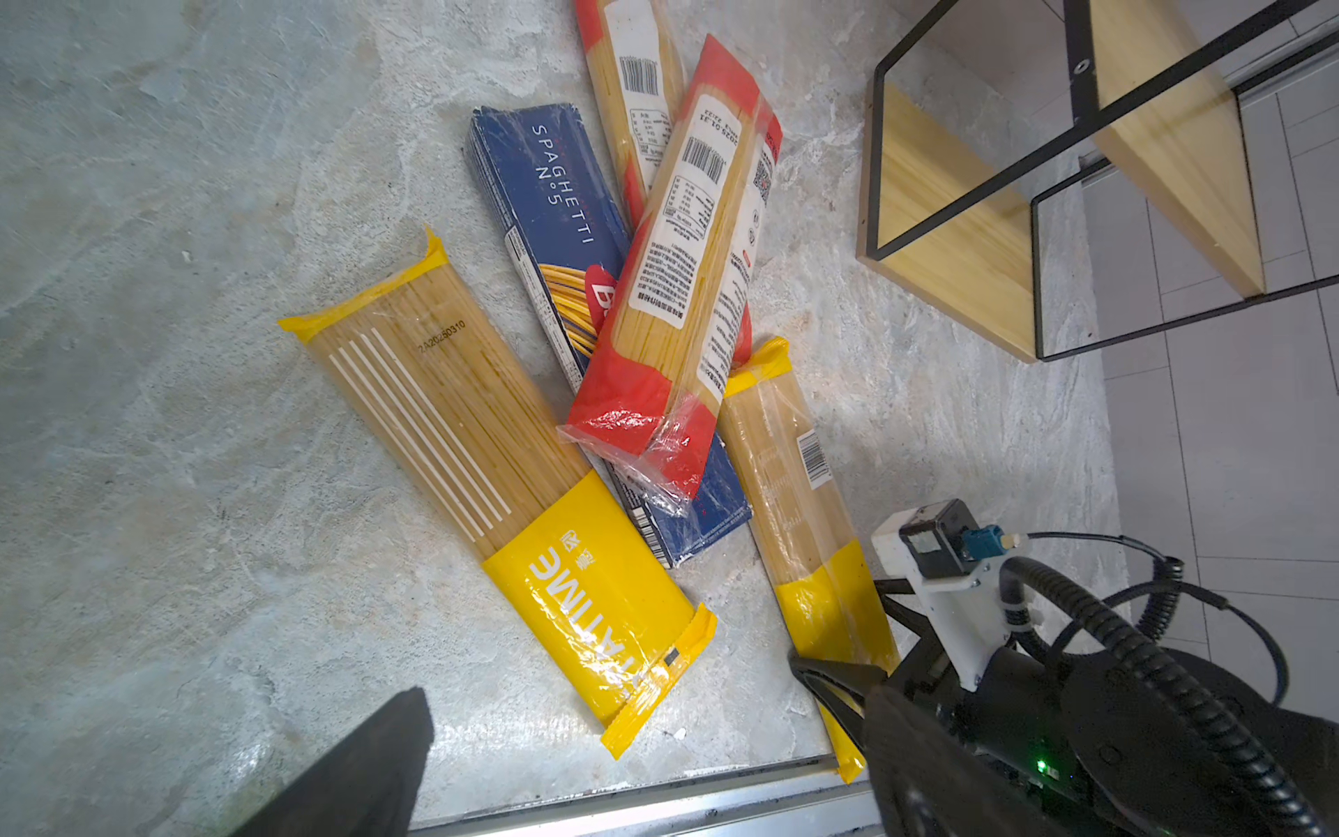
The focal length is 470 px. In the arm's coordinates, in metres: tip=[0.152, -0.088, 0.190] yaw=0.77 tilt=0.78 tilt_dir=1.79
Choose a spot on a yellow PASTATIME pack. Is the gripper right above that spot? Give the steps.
Yellow PASTATIME pack: at (506, 472)
Going straight down, the gripper lands at: (507, 595)
Offset right in the image ≈ -0.004 m
Offset up in the image ≈ 0.059 m
Image right, in the arm's axes = (cos(yaw), sin(yaw)) = (cos(0.77), sin(0.77)) = (0.718, 0.696)
Image up, in the arm's axes = (-sin(yaw), cos(yaw)) = (-0.696, 0.718)
Move = offset right * image right + offset up * image up = -0.004 * (0.718, 0.696) + 0.059 * (-0.696, 0.718) = (-0.044, 0.040) m
Goal = tip + move = (0.152, -0.088) + (-0.044, 0.040) = (0.108, -0.048) m
Length of the move = sqrt((-0.044)^2 + 0.040^2) = 0.059 m
Lined up (within 0.02 m)? 0.059 >= 0.02, so no
